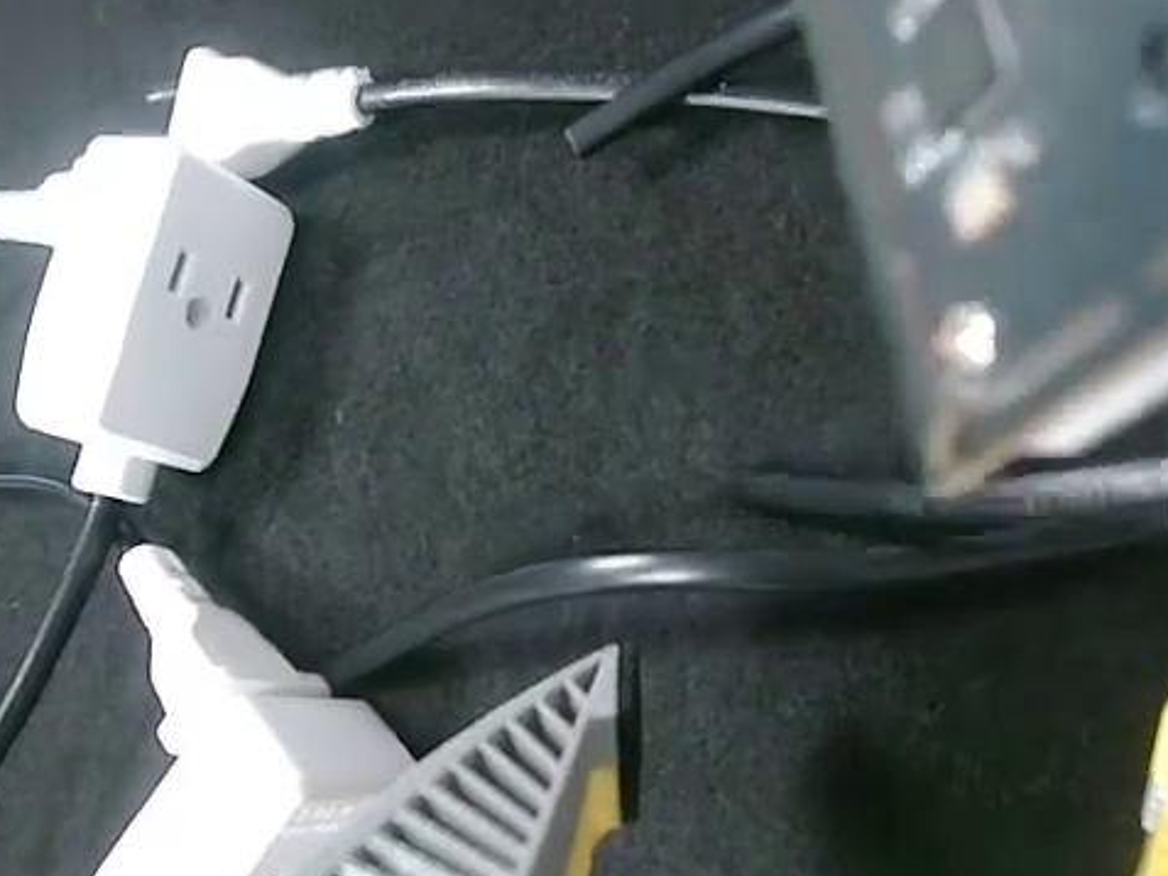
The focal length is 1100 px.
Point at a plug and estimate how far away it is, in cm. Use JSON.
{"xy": [167, 245], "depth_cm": 18.0}
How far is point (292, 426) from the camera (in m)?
0.195
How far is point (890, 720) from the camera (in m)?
0.146
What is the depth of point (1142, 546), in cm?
13.8
